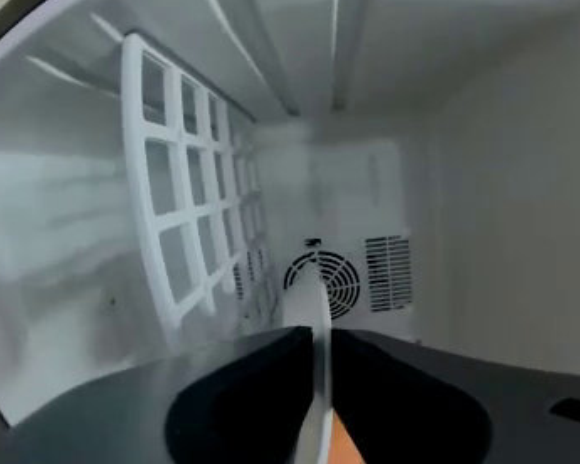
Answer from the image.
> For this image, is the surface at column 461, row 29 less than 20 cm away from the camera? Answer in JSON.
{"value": true}
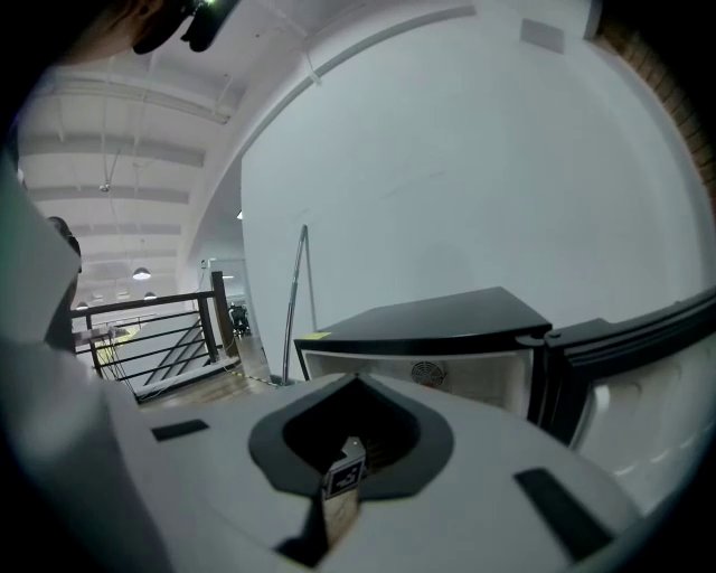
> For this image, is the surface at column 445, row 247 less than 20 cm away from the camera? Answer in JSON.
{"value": false}
